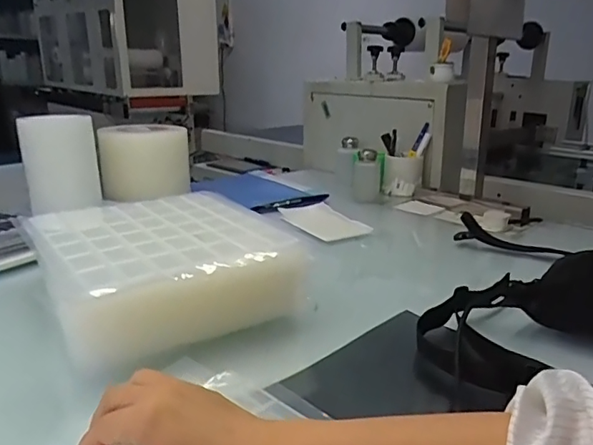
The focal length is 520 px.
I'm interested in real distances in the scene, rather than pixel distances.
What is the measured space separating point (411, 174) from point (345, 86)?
0.347 m

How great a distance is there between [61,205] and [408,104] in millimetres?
797

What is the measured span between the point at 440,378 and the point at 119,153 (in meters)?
0.764

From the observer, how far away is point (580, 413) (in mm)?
282

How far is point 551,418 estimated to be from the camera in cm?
27.4

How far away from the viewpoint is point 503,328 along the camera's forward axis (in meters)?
0.572

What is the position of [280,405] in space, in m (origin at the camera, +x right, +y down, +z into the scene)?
(-0.012, 0.149, 0.424)

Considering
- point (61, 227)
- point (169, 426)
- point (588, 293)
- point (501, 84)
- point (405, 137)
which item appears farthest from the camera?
point (501, 84)

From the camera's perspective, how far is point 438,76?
123.1cm

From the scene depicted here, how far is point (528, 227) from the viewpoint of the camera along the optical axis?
975mm

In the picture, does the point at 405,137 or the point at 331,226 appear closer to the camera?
the point at 331,226

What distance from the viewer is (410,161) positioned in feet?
3.826

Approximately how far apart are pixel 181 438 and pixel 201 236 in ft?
0.943

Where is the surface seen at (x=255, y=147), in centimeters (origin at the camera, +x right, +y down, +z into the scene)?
(-15.8, -29.4, 205.5)

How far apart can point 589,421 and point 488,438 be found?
0.055 m

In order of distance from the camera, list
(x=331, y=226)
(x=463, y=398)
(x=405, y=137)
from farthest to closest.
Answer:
(x=405, y=137) > (x=331, y=226) > (x=463, y=398)

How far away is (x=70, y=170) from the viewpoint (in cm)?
92.4

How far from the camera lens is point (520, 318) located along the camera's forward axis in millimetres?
579

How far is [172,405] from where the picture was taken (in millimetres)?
321

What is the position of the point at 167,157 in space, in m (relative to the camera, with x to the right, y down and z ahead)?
(-0.255, -0.130, 1.050)

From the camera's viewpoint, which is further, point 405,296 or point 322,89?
point 322,89

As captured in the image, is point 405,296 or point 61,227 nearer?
point 61,227

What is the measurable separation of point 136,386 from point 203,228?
10.58 inches
